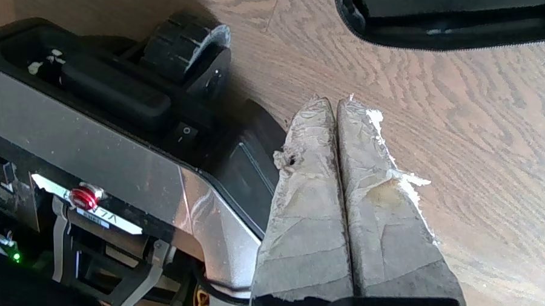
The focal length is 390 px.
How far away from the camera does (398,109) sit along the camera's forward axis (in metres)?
0.503

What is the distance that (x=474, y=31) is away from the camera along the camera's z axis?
258 mm

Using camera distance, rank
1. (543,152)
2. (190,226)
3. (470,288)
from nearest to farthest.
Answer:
1. (190,226)
2. (543,152)
3. (470,288)

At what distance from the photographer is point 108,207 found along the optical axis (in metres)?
0.430

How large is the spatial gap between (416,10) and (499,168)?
1.094 ft

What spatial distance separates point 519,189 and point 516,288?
23.1 centimetres

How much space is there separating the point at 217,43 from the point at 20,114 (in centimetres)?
22.2

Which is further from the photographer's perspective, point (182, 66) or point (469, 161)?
point (469, 161)

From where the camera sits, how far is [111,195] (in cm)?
41.4

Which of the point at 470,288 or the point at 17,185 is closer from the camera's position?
the point at 17,185

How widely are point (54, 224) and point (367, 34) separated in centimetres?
55.9

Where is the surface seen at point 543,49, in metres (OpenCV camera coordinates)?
(0.291, -0.111, 0.390)

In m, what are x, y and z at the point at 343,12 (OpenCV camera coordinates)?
(0.054, -0.106, 0.285)

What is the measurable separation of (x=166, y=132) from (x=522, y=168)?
0.449 m

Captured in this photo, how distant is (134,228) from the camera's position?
17.34 inches

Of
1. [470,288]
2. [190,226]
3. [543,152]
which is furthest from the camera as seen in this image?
[470,288]

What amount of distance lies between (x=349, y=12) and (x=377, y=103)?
244 mm

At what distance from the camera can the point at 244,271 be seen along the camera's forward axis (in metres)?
0.401

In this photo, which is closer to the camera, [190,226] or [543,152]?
[190,226]

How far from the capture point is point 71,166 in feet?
1.246

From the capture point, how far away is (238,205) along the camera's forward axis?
1.120 feet

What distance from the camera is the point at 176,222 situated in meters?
0.381

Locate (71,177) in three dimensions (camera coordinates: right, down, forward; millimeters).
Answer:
(-205, 25, 413)
